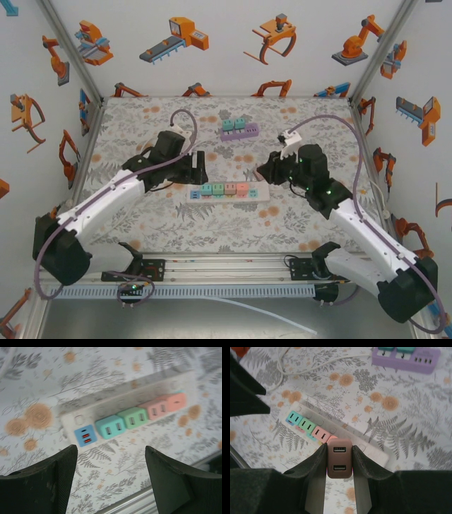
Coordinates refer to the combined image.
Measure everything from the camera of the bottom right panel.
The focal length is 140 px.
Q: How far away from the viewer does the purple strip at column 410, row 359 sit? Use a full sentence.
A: As far as I can tell, the purple strip at column 410, row 359 is 13.1 in from the camera.
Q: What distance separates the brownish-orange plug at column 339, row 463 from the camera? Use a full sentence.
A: The brownish-orange plug at column 339, row 463 appears at a camera distance of 5.2 in.
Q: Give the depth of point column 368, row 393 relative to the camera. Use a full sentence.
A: Along the camera's viewing axis, point column 368, row 393 is 14.7 in out.
